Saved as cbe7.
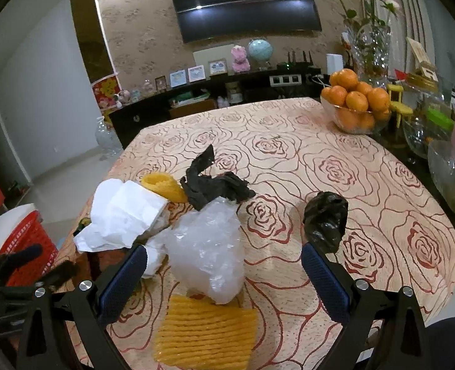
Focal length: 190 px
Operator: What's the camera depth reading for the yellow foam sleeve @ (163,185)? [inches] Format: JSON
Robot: {"value_in": 8.4}
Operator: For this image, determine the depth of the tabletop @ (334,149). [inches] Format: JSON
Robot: {"value_in": 12.4}
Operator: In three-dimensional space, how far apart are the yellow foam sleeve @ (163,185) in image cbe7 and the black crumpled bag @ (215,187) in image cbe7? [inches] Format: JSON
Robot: {"value_in": 2.4}
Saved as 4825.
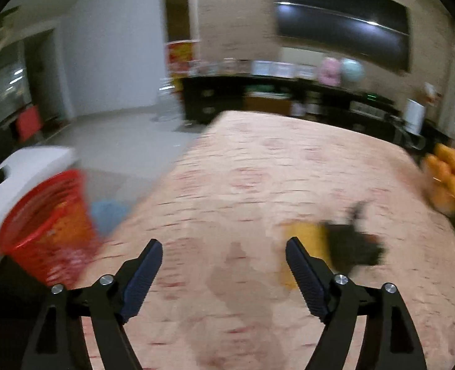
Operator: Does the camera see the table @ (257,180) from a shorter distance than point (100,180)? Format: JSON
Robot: {"value": true}
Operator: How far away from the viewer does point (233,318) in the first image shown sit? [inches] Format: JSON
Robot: {"value_in": 4.9}
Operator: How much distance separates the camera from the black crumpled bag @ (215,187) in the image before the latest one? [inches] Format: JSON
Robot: {"value_in": 8.6}
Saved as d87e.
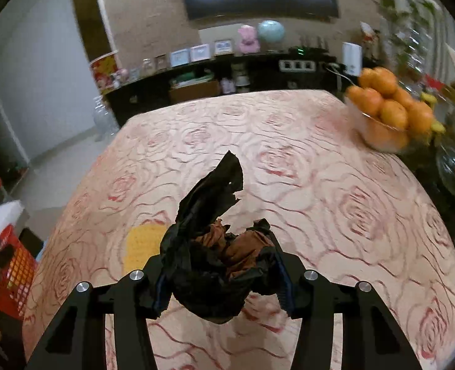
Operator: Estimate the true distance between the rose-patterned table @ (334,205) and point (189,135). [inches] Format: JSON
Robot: {"value_in": 11.8}
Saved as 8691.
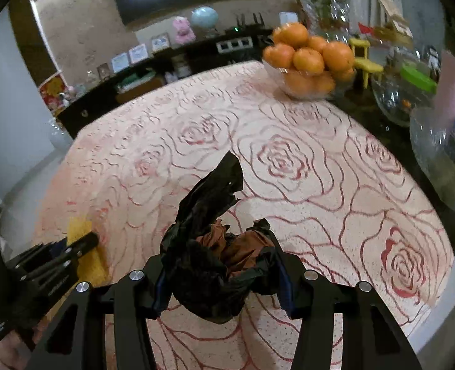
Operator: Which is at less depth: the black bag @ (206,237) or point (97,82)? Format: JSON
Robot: {"value": "black bag @ (206,237)"}
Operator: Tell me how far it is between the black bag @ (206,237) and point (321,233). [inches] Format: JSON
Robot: {"value_in": 4.5}
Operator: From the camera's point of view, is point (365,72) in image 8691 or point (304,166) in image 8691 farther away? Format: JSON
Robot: {"value": "point (365,72) in image 8691"}
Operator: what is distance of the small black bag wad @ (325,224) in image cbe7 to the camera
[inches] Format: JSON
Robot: {"value_in": 6.2}
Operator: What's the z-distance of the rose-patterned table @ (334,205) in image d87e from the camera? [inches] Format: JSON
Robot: {"value_in": 8.0}
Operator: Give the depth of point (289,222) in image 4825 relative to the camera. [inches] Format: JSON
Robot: {"value_in": 9.7}
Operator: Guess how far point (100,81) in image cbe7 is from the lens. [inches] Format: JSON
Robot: {"value_in": 56.5}
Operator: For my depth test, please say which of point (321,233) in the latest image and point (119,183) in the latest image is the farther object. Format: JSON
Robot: {"value": "point (119,183) in the latest image"}
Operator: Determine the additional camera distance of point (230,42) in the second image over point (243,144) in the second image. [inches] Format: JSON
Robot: {"value_in": 37.4}
